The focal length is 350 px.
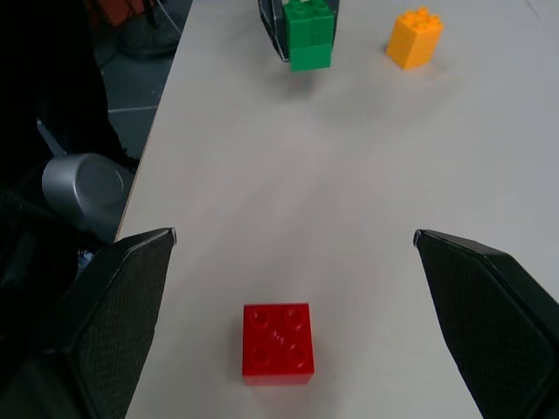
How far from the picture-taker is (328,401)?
0.17 meters

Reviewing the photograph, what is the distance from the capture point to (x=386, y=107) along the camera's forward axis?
0.934 ft

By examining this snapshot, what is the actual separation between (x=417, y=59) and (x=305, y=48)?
0.12 m

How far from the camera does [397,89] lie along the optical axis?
29.9cm

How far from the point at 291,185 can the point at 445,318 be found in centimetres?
16.4

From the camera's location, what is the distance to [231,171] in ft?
0.82

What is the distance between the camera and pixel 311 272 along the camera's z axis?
20.2cm

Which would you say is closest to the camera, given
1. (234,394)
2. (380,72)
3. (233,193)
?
(234,394)

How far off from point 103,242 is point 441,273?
1.311 feet

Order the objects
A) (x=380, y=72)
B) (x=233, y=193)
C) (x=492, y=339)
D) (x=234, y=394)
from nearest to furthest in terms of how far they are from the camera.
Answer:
(x=492, y=339) → (x=234, y=394) → (x=233, y=193) → (x=380, y=72)

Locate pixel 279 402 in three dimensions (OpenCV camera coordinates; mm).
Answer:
(2, 94, 165)

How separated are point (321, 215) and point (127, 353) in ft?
0.56

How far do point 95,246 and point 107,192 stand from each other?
0.210 feet

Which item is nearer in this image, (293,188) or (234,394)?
(234,394)

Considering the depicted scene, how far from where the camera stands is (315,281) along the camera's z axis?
0.649 feet

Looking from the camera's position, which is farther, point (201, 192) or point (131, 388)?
point (201, 192)

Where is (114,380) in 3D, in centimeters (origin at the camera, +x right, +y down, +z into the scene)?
(-3.0, 3.2, 6.3)

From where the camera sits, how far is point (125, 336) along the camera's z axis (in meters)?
0.07

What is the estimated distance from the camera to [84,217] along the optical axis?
375 mm

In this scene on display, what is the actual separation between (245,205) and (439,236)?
0.15 m

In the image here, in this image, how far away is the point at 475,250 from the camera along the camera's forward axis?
2.97 inches

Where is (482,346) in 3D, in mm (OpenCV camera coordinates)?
(43, 29, 70)

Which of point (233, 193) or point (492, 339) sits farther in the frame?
point (233, 193)
